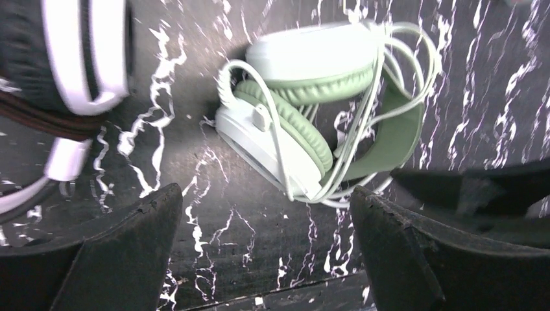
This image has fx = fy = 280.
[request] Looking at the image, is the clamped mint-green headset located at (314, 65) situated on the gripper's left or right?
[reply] Right.
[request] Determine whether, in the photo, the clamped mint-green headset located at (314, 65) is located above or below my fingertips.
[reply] Above.
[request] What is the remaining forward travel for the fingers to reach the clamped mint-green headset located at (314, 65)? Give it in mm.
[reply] 83 mm.
